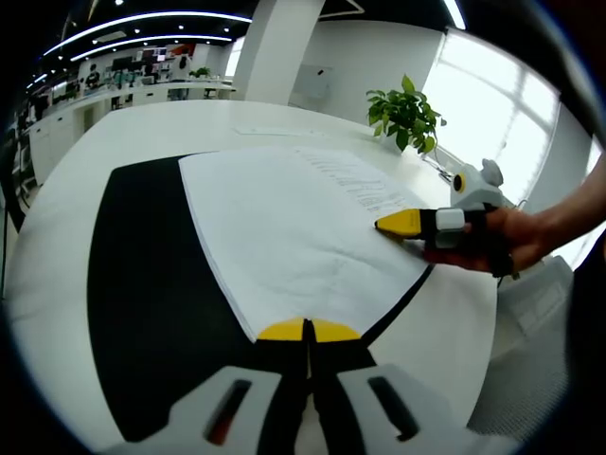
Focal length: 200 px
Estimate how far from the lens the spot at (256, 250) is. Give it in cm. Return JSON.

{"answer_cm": 15.7}

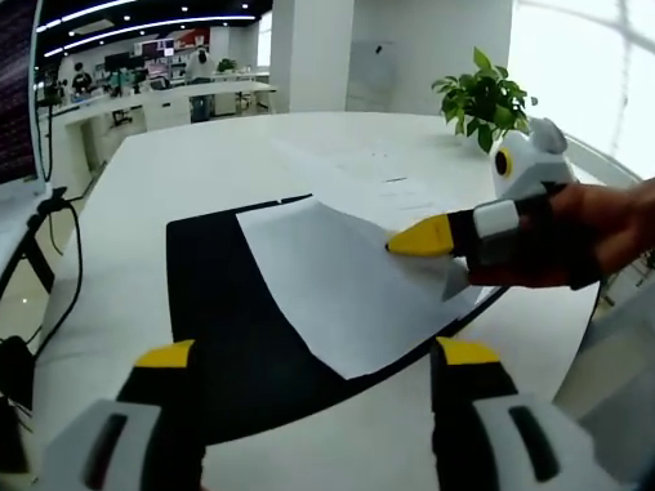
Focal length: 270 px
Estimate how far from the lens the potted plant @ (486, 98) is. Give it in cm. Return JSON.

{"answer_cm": 72.2}

